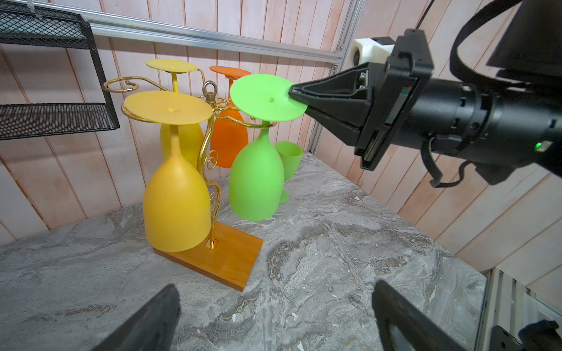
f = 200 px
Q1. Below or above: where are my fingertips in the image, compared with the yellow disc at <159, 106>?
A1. below

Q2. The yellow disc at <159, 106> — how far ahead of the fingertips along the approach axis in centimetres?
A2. approx. 13.0 centimetres

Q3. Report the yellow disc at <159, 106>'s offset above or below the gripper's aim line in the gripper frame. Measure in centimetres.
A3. up by 6.2 centimetres

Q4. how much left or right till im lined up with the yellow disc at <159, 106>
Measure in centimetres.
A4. left by 10.9 centimetres

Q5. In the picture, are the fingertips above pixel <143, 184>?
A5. no

